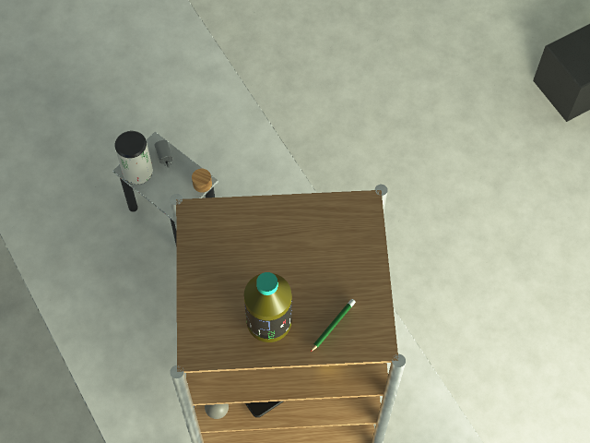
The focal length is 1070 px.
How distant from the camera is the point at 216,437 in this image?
206.5 cm

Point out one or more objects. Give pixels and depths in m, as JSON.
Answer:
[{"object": "can", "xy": [134, 157], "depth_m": 2.211}, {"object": "cylinder", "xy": [201, 180], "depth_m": 2.285}]

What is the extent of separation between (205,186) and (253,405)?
1.848ft

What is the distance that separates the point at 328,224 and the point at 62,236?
93.7 centimetres

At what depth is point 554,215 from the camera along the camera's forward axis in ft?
11.40

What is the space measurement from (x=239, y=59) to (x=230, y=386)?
215.4 centimetres

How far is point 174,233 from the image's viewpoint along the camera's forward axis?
92.69 inches

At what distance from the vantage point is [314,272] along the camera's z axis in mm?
1681

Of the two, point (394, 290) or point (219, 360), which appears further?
point (394, 290)

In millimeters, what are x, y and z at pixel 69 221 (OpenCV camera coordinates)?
(-521, -1, 2467)

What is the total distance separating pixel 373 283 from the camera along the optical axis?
167.3 centimetres

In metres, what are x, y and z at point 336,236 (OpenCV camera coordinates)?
(0.067, 0.024, 1.710)

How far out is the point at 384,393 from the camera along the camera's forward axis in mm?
1747

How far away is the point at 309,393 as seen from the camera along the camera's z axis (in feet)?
5.78

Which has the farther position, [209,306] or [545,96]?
[545,96]

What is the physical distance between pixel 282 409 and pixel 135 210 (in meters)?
0.75

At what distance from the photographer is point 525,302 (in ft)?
10.95

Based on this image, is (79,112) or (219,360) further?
(79,112)
